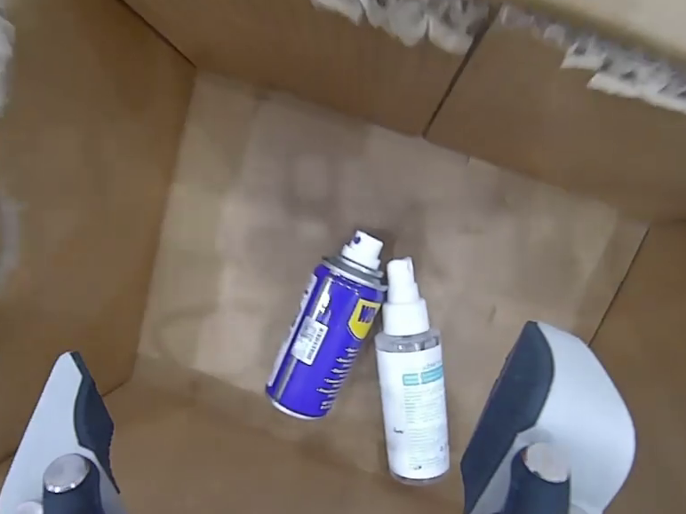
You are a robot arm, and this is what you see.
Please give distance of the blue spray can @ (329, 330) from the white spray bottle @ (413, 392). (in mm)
~62 mm.
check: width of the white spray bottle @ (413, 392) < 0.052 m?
Yes.
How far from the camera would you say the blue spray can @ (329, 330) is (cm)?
~24.9 cm.
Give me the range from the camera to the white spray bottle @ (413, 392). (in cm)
~25.4 cm.
